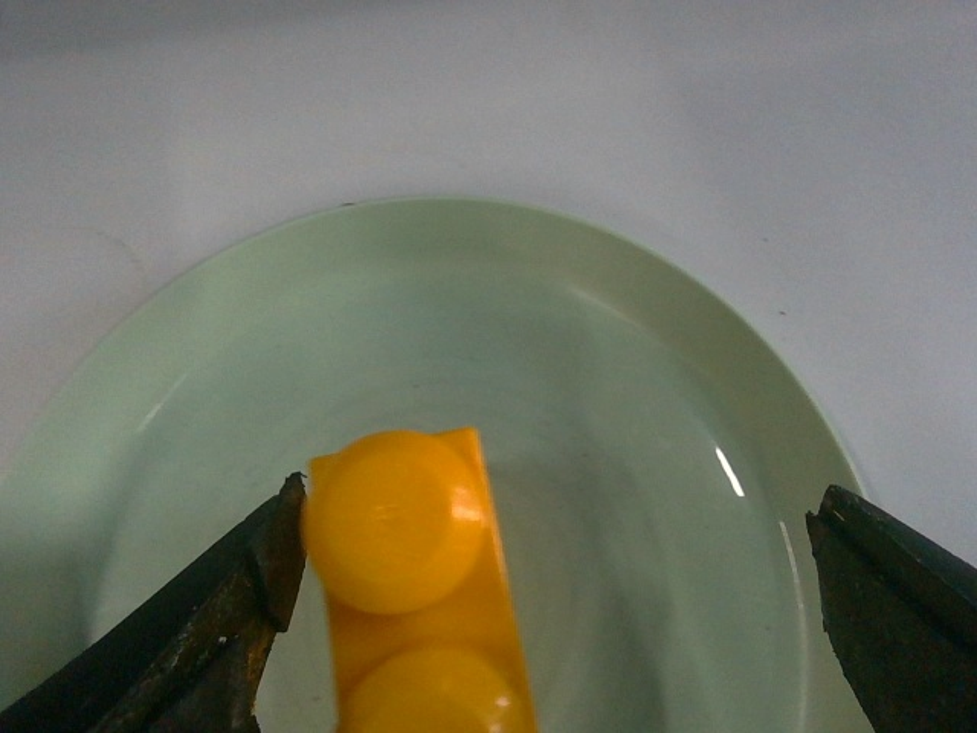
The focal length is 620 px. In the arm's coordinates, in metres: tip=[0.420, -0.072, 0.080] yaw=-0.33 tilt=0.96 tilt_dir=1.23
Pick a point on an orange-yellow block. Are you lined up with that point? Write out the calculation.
Orange-yellow block: at (399, 518)
Spot straight below the gripper: (540, 559)
Gap right in the picture ≈ -0.022 m
Gap up in the picture ≈ -0.002 m
Picture right, in the arm's axes = (cos(yaw), sin(yaw)) = (cos(-0.33), sin(-0.33)) = (0.946, -0.324)
Picture up, in the arm's axes = (-sin(yaw), cos(yaw)) = (0.324, 0.946)
Move = gap right * picture right + gap up * picture up = -0.022 * (0.946, -0.324) + (-0.002) * (0.324, 0.946) = (-0.021, 0.005) m
New position = tip + move = (0.420, -0.072) + (-0.021, 0.005) = (0.399, -0.067) m
Distance to move = sqrt((-0.021)^2 + 0.005^2) = 0.022 m
Lined up (within 0.02 m)? 0.022 >= 0.02, so no
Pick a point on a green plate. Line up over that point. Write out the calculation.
Green plate: at (660, 454)
Spot straight below the gripper: (540, 559)
Gap right in the picture ≈ 0.030 m
Gap up in the picture ≈ 0.023 m
Picture right, in the arm's axes = (cos(yaw), sin(yaw)) = (cos(-0.33), sin(-0.33)) = (0.946, -0.324)
Picture up, in the arm's axes = (-sin(yaw), cos(yaw)) = (0.324, 0.946)
Move = gap right * picture right + gap up * picture up = 0.030 * (0.946, -0.324) + 0.023 * (0.324, 0.946) = (0.036, 0.012) m
New position = tip + move = (0.420, -0.072) + (0.036, 0.012) = (0.456, -0.060) m
Distance to move = sqrt(0.036^2 + 0.012^2) = 0.038 m
Lined up to begin with (within 0.02 m)? 0.038 >= 0.02, so no
